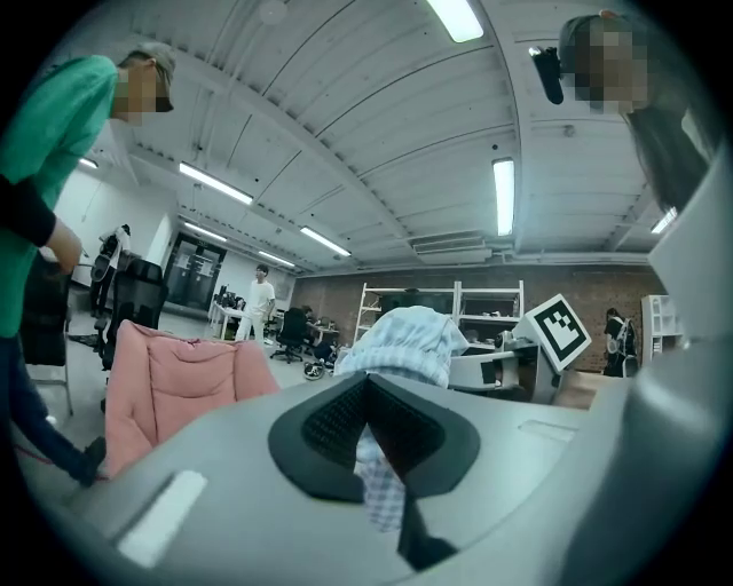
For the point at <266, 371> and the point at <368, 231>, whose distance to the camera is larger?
point at <368, 231>
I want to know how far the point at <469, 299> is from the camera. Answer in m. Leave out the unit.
3.12
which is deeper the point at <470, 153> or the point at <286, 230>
point at <286, 230>
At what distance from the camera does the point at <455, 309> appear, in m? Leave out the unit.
2.70
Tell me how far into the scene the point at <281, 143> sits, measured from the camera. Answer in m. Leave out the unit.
1.67
